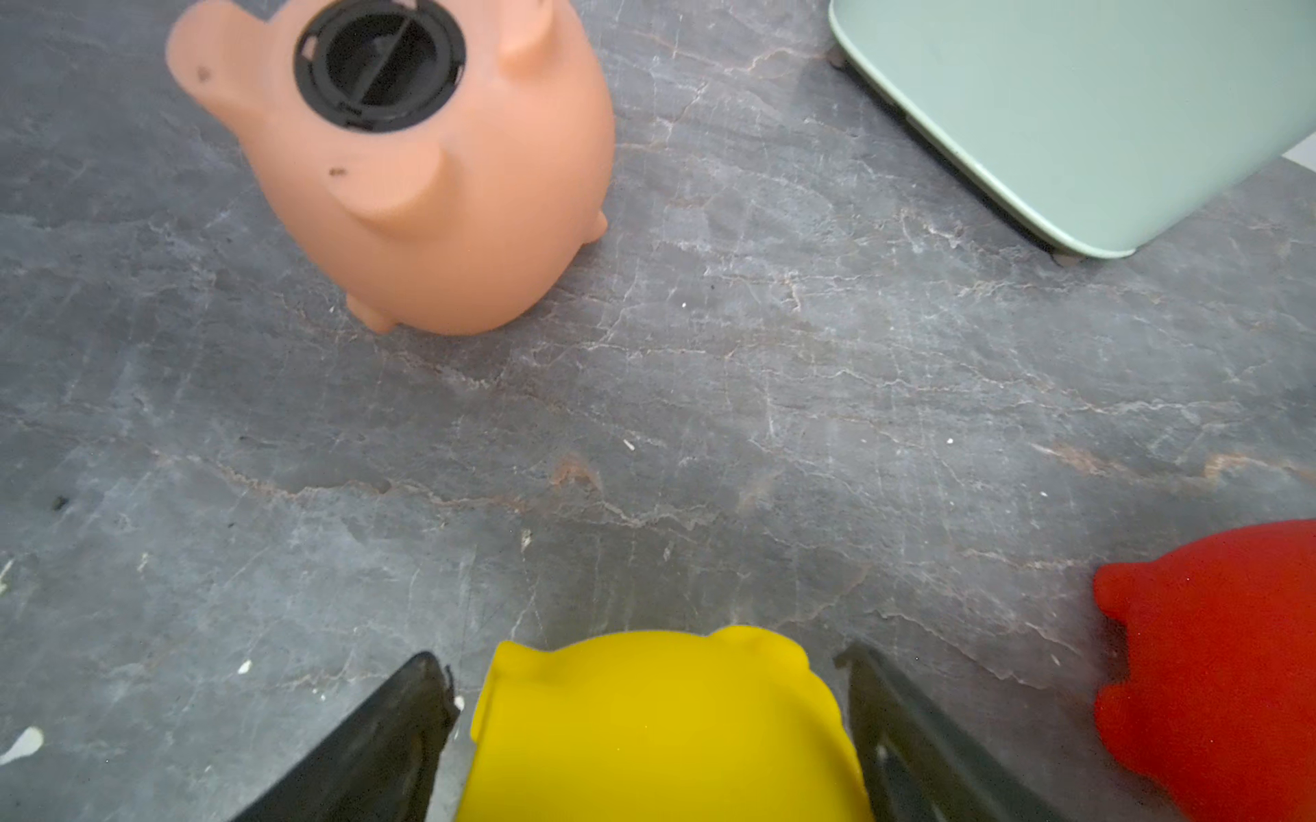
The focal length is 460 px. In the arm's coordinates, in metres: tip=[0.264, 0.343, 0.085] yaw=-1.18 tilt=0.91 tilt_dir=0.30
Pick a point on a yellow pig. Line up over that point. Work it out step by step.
Yellow pig: pixel (663, 733)
Going straight down, the gripper lands at: (620, 659)
Gap right in the image ~ 0.002 m
Gap up in the image ~ -0.008 m
Image right, in the arm's axes = (cos(yaw), sin(yaw)) = (cos(-1.18), sin(-1.18)) = (0.381, -0.925)
Image up, in the arm's axes = (-sin(yaw), cos(yaw)) = (0.925, 0.381)
Move = gap right * image right + gap up * image up = 0.002 * (0.381, -0.925) + (-0.008) * (0.925, 0.381) = (-0.007, -0.005) m
New position = tip + move = (0.264, 0.343) + (-0.007, -0.005) = (0.257, 0.338) m
Distance to move = sqrt((-0.007)**2 + (-0.005)**2) = 0.009 m
Lined up before moving (within 0.02 m)? 0.009 < 0.02, so yes
